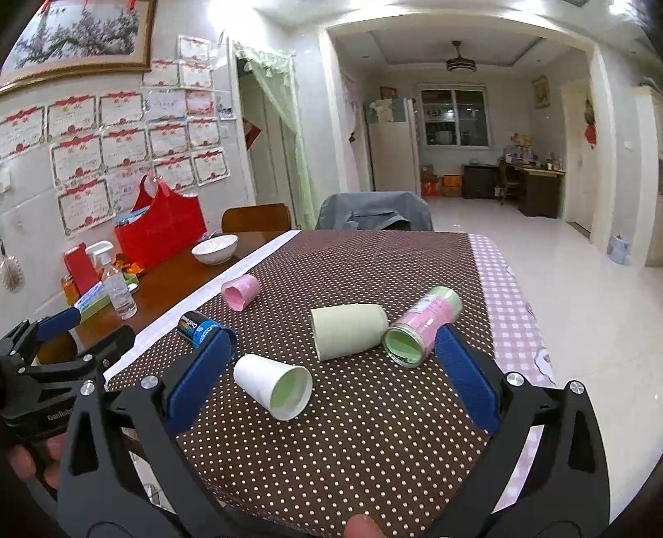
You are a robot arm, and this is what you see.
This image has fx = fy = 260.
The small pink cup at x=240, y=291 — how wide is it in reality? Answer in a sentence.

For the small pink cup at x=240, y=291, the width is 6.1 centimetres.

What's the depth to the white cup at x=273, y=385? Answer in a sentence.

Measured from the camera, the white cup at x=273, y=385 is 24.5 centimetres away.

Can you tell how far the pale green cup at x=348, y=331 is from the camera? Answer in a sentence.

The depth of the pale green cup at x=348, y=331 is 33.6 centimetres.

